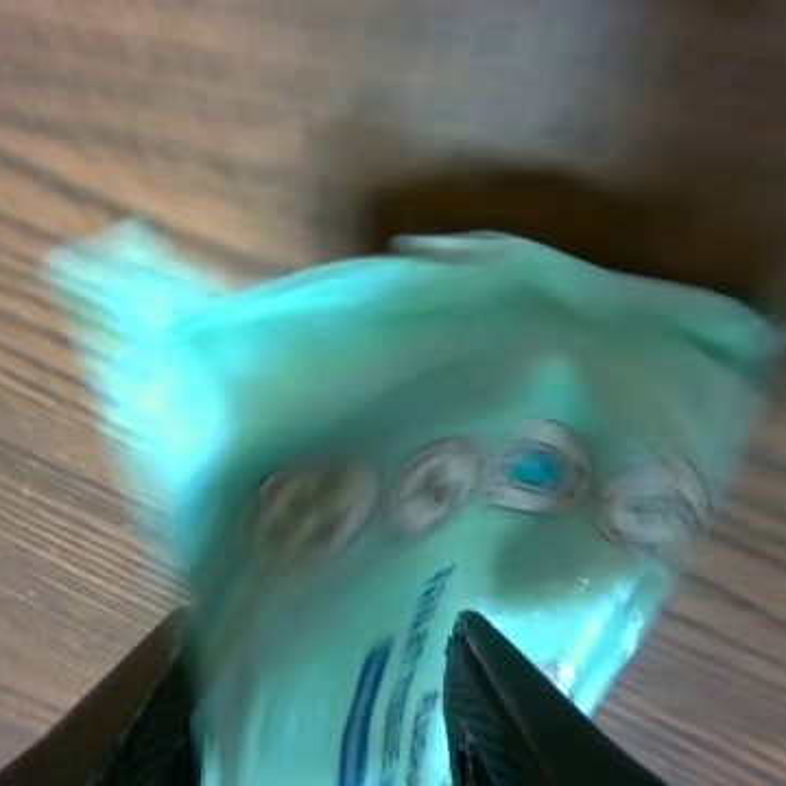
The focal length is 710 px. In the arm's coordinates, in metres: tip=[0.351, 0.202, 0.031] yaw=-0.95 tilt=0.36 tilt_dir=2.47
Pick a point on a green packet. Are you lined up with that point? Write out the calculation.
Green packet: at (429, 426)
Spot straight below the gripper: (341, 606)
Offset right in the picture ≈ 0.007 m
Offset up in the picture ≈ 0.024 m
Picture right, in the arm's axes = (cos(yaw), sin(yaw)) = (cos(-0.95), sin(-0.95)) = (0.582, -0.813)
Picture up, in the arm's axes = (-sin(yaw), cos(yaw)) = (0.813, 0.582)
Move = offset right * picture right + offset up * picture up = 0.007 * (0.582, -0.813) + 0.024 * (0.813, 0.582) = (0.024, 0.008) m
New position = tip + move = (0.351, 0.202) + (0.024, 0.008) = (0.375, 0.210) m
Distance to move = sqrt(0.024^2 + 0.008^2) = 0.025 m
Lined up (within 0.02 m)? 0.025 >= 0.02, so no
